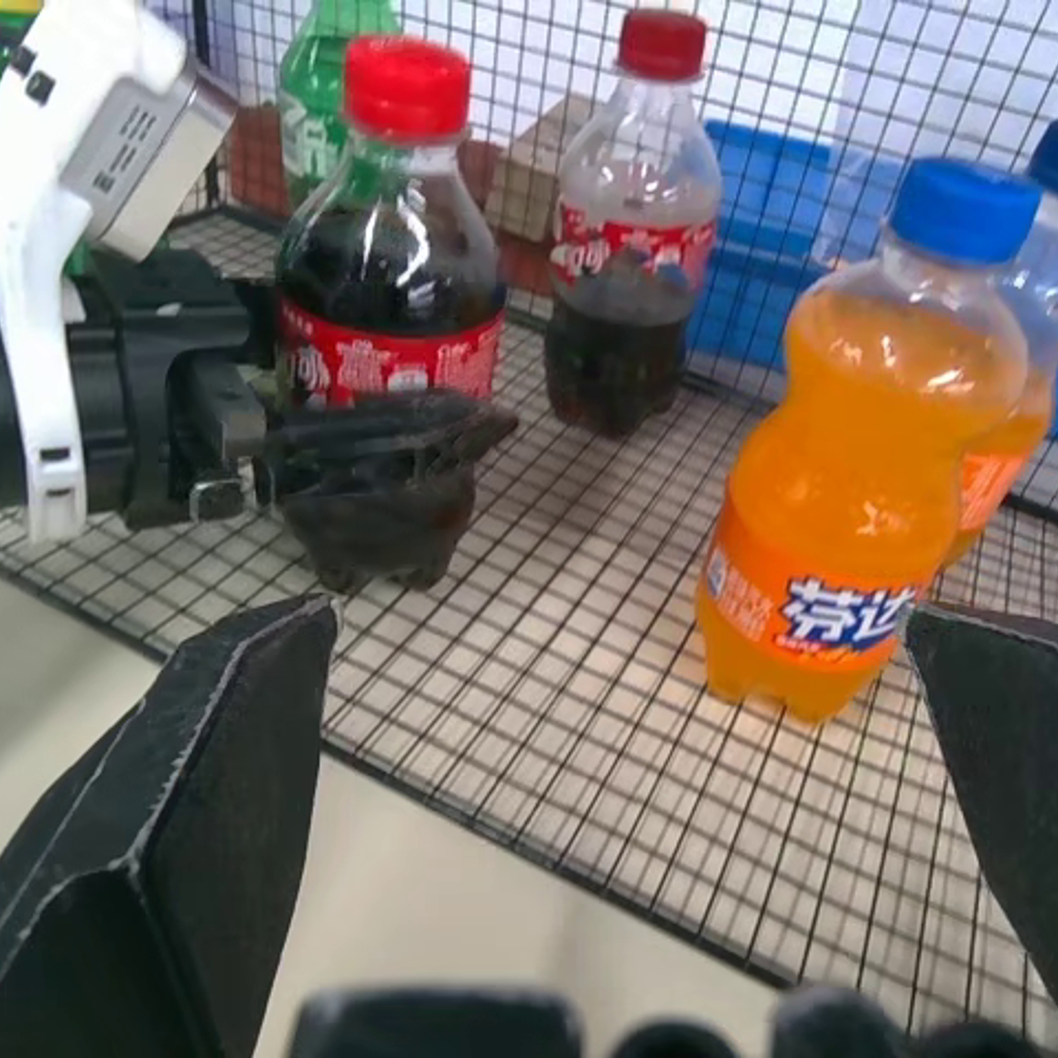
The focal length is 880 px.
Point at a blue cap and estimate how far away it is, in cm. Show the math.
Location: (966, 210)
Edges: (897, 191), (1028, 232)
Size in pixels = sqrt((1028 - 897)^2 + (232 - 191)^2) = 137 px
Actual size ≈ 3.0 cm
Distance from the camera = focal length * actual size / size in pixels = 880 * 3.0 / 137 = 19.3 cm
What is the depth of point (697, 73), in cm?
32.3
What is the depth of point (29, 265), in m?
0.176
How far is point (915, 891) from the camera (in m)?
0.239
